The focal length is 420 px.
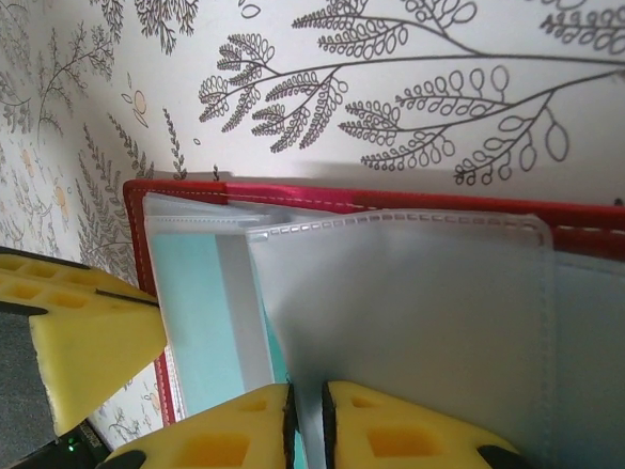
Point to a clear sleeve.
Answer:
[409,296]

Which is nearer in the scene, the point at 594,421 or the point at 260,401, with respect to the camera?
the point at 594,421

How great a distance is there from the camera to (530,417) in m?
0.063

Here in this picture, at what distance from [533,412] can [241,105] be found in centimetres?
8.4

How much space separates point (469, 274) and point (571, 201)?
0.017 meters

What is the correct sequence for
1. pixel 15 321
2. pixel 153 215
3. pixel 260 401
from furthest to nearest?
pixel 153 215
pixel 15 321
pixel 260 401

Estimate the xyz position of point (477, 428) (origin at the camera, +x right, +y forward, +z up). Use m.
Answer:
(0.027, 0.067, -0.032)

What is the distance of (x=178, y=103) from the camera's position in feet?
0.384

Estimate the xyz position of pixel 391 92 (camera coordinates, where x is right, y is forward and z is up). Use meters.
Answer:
(0.013, 0.070, 0.024)

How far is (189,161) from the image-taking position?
0.121 metres

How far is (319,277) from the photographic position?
8.4 cm

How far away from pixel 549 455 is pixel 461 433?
1.3cm

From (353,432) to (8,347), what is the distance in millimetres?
92

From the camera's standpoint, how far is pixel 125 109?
14.2cm

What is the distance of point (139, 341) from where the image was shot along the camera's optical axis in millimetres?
129

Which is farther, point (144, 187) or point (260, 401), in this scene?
point (144, 187)

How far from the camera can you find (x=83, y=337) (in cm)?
11.3

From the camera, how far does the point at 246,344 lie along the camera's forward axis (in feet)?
0.355
